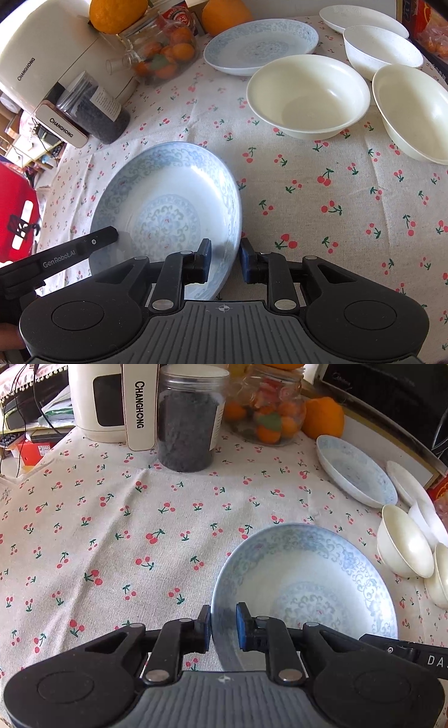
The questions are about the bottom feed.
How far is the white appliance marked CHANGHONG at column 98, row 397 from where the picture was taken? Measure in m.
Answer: Somewhere near 0.201m.
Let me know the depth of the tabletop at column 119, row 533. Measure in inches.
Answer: Approximately 7.7in.
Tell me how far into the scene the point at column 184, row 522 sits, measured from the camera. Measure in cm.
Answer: It's about 21.6cm away.
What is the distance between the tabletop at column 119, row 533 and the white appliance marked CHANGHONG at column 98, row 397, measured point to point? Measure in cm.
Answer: Approximately 18.3cm.
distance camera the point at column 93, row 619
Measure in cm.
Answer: Roughly 14.9cm.
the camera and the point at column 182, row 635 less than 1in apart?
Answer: No.
